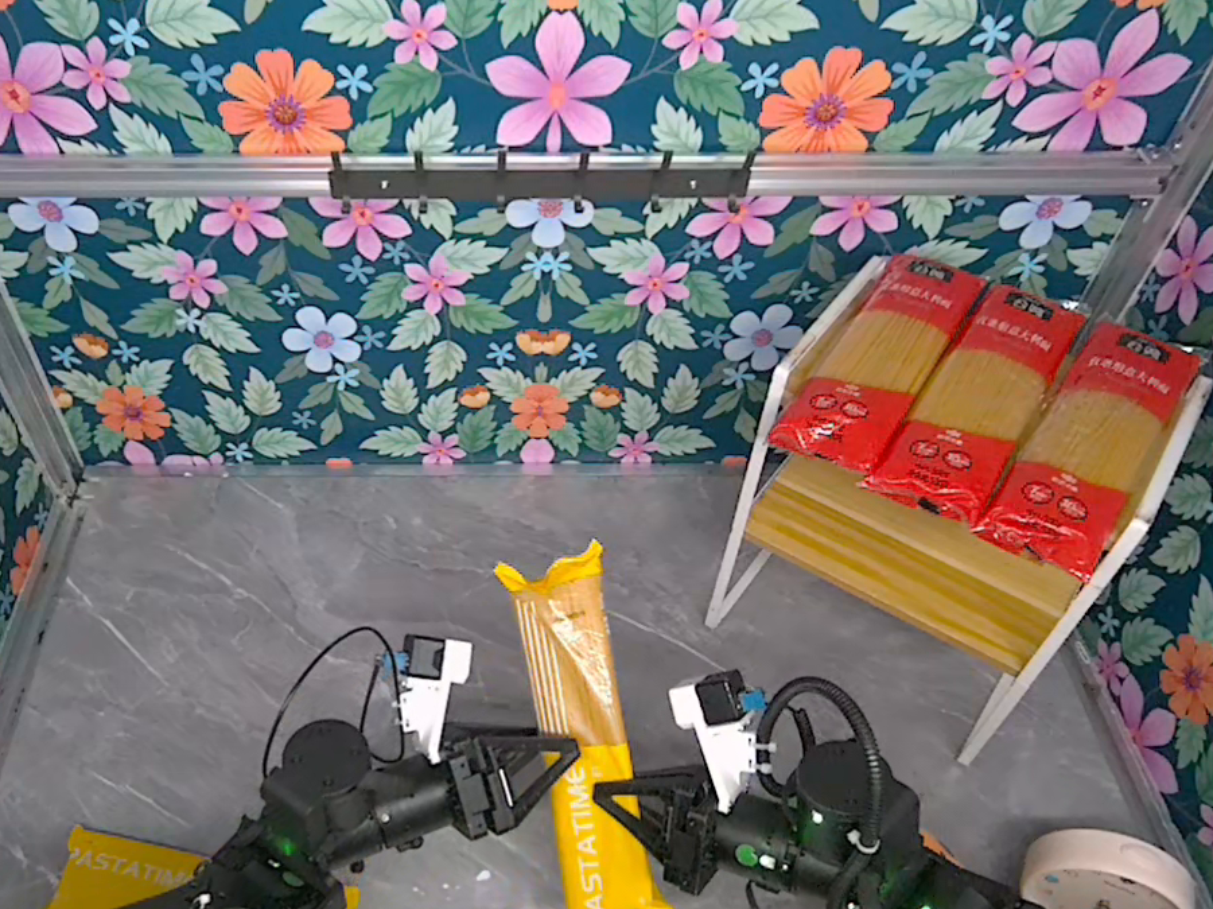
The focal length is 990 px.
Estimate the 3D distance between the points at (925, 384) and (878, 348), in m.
0.050
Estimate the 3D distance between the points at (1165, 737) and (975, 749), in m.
0.226
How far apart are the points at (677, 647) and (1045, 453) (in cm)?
42.6
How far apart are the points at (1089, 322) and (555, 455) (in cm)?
59.5
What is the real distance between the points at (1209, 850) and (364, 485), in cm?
96.6
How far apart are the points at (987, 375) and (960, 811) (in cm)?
43.3
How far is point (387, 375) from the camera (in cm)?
116.4
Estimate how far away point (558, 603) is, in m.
0.741
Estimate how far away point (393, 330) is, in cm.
112.0
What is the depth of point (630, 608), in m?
1.104
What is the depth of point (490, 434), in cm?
123.0
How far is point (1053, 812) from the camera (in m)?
0.946
